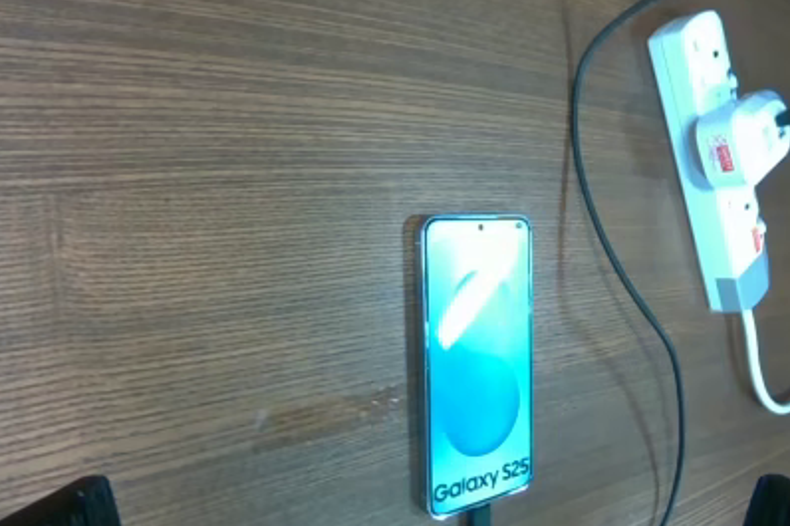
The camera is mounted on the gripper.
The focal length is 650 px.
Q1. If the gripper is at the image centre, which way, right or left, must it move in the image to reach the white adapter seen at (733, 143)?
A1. right

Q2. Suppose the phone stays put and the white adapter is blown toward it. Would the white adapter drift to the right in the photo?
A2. no

